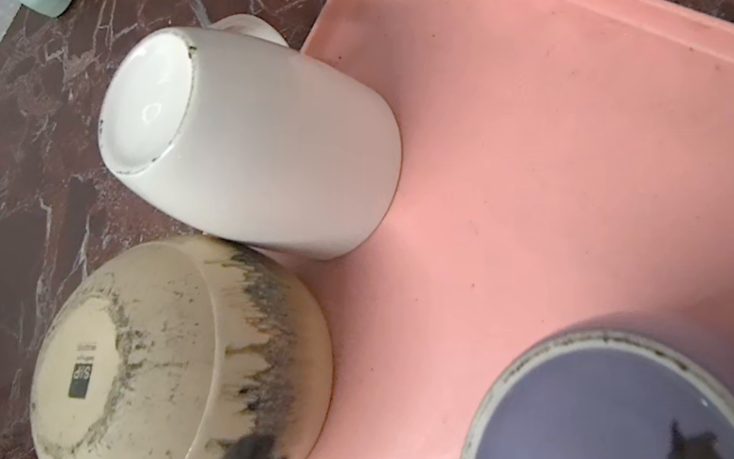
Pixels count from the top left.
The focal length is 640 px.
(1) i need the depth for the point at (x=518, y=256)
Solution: 9.9 inches
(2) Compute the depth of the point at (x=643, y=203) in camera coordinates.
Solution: 8.8 inches
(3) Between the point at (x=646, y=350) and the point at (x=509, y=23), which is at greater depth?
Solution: the point at (x=509, y=23)
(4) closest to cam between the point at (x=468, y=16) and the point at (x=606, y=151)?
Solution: the point at (x=606, y=151)
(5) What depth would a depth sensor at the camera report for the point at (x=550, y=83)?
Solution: 10.0 inches
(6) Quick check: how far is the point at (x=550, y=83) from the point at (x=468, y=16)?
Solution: 2.2 inches
